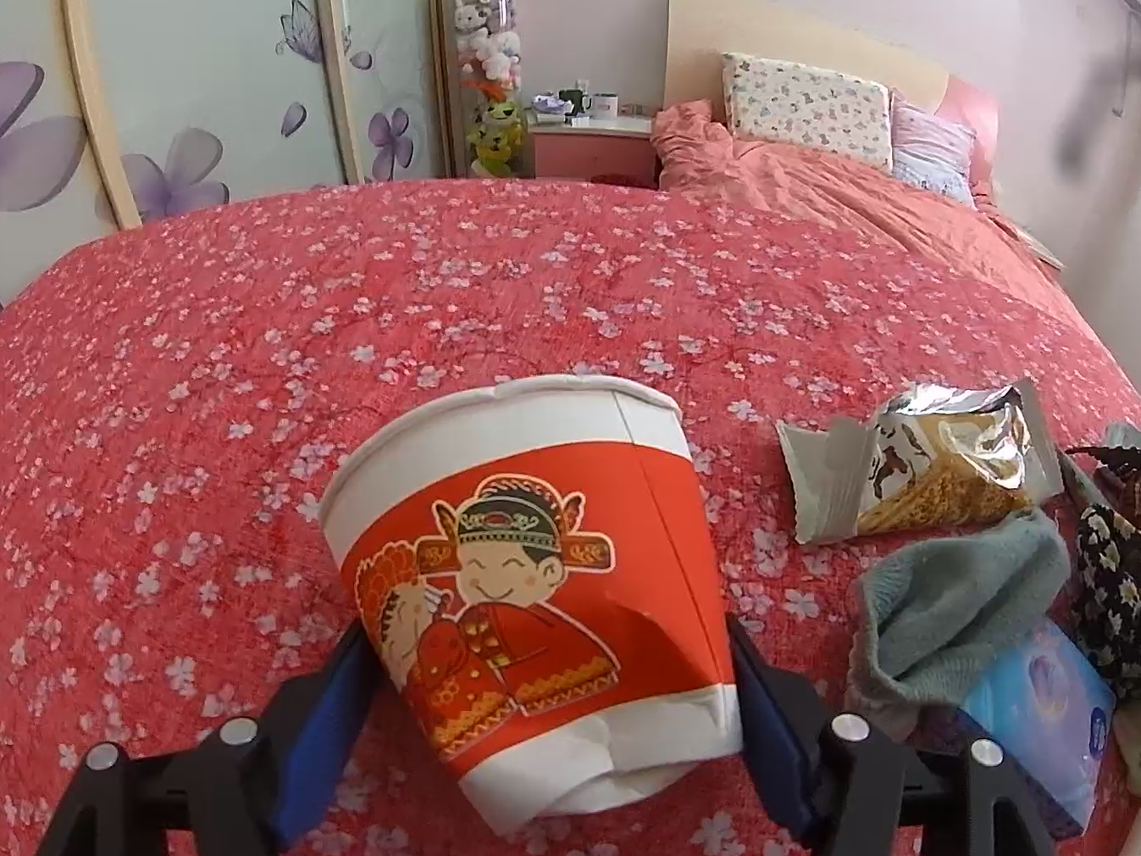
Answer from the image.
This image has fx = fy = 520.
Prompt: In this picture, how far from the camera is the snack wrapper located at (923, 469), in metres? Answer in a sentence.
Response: In this image, the depth of the snack wrapper located at (923, 469) is roughly 0.133 m.

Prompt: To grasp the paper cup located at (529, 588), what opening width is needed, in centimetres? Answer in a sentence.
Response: In reality, the paper cup located at (529, 588) is 6.8 cm wide.

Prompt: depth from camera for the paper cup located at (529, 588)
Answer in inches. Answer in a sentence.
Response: The estimated depth of the paper cup located at (529, 588) from the camera is 3.3 in.

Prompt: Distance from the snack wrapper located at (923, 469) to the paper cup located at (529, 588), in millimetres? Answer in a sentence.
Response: The real-world distance between the paper cup located at (529, 588) and the snack wrapper located at (923, 469) is approximately 134 mm.

